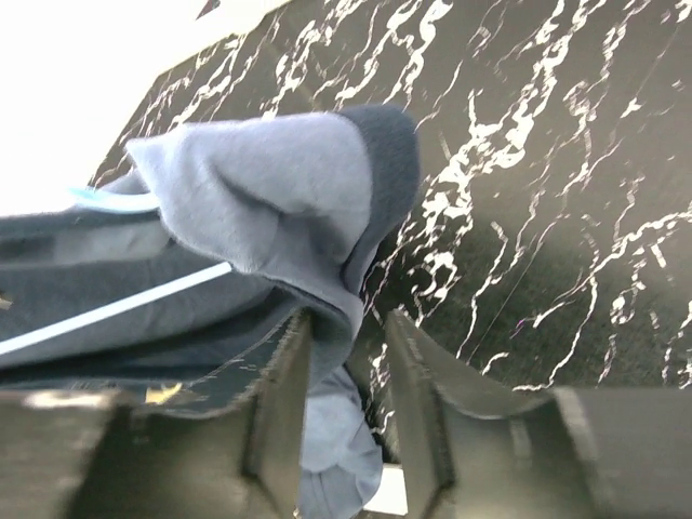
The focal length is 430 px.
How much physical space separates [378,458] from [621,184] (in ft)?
0.94

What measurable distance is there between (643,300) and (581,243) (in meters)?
0.06

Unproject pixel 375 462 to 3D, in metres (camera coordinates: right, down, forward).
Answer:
(0.019, 0.152, 0.323)

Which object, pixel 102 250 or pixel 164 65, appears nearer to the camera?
pixel 102 250

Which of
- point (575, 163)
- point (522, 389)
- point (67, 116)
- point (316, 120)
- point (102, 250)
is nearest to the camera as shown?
point (316, 120)

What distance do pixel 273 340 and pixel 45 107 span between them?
63.7 centimetres

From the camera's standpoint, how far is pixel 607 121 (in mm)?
348

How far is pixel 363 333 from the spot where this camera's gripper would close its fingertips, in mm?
236

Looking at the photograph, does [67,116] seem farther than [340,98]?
Yes

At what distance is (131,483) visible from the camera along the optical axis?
0.04 meters

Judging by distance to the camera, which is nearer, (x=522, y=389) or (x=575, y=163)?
(x=522, y=389)

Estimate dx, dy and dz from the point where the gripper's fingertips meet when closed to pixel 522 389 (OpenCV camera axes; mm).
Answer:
(132, 75, 168)

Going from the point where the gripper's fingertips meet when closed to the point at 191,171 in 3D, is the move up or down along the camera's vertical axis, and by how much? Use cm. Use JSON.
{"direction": "up", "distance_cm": 4.2}

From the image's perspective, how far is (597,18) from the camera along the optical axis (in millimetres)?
377

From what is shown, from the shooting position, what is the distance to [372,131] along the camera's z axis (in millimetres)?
114

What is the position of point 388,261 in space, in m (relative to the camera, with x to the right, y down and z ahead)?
(0.035, -0.003, 0.392)

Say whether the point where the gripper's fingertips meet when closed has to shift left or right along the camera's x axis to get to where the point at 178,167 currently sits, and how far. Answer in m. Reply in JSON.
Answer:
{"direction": "left", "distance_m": 0.039}

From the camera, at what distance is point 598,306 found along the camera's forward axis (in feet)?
1.03

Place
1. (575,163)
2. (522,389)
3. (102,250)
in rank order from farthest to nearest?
(575,163) > (522,389) > (102,250)

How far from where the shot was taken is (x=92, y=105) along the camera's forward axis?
0.60 meters

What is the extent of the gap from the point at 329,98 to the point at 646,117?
0.30m

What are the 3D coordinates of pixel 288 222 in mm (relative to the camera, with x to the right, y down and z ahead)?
(-17, -12, 117)

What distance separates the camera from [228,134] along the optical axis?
0.10m

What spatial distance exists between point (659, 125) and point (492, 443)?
1.279ft

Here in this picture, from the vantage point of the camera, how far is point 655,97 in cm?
33.8

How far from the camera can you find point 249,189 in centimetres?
10.7

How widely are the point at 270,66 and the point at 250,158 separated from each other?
49.0 cm
